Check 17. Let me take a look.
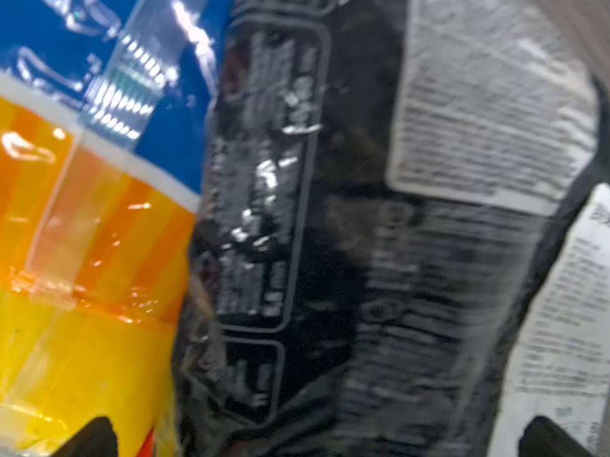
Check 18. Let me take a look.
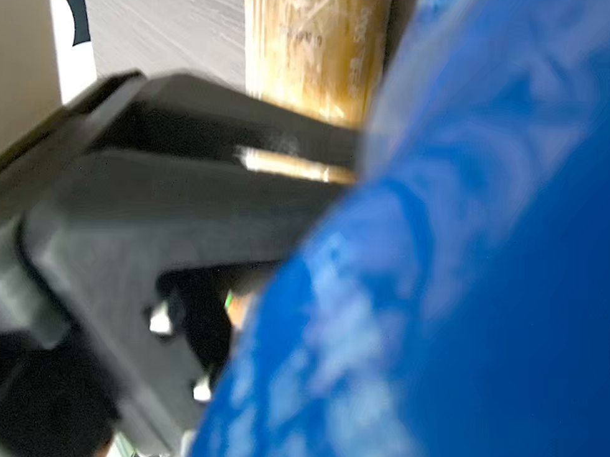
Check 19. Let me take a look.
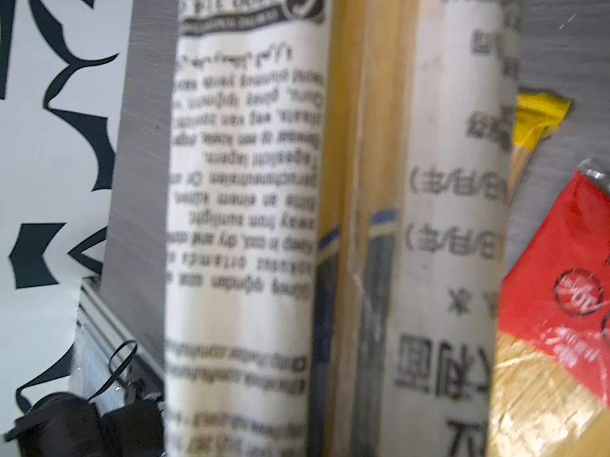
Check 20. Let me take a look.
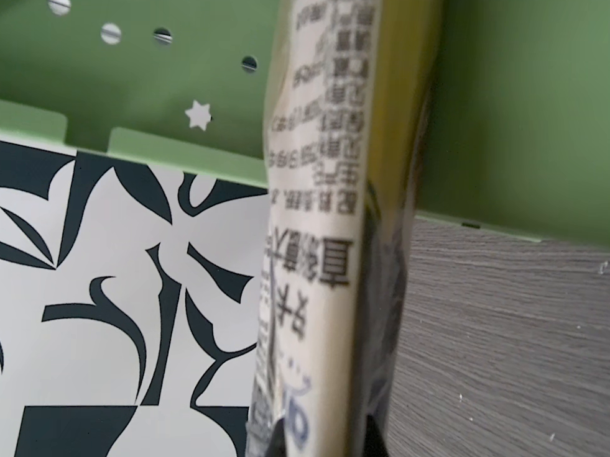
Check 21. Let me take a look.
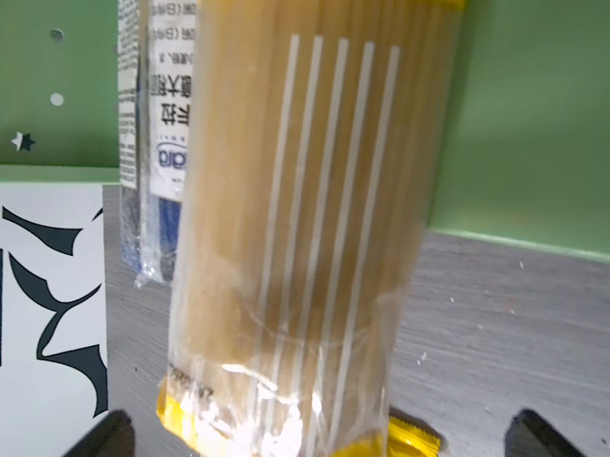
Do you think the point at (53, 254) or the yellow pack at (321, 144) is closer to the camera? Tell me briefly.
The closer one is the yellow pack at (321, 144).
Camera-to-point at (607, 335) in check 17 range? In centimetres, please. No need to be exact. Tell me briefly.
About 17 cm.
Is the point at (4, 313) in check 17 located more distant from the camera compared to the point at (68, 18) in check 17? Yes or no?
Yes.
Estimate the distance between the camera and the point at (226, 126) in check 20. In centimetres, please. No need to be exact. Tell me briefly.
I'd say 15 cm.
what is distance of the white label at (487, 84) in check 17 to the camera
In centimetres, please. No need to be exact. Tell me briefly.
Roughly 9 cm.
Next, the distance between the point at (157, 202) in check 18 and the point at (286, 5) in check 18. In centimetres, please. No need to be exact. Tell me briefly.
The distance is about 13 cm.
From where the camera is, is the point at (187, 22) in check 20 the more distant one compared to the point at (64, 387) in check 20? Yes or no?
No.
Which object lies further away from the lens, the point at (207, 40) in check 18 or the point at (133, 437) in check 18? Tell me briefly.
That's the point at (207, 40) in check 18.
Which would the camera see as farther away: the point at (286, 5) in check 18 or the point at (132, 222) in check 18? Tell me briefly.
The point at (286, 5) in check 18 is farther.
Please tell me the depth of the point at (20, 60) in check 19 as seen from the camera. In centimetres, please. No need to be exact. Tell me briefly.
Estimated at 58 cm.
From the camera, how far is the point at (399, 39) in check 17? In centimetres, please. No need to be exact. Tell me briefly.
That's 9 cm.
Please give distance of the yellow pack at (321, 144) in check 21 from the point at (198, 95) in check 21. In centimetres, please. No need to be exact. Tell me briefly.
I'd say 4 cm.
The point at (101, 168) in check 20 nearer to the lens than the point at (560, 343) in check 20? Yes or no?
No.
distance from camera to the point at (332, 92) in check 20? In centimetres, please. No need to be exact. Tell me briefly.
The depth is 6 cm.
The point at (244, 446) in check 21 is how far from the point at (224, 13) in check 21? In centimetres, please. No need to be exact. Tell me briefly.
Estimated: 10 cm.
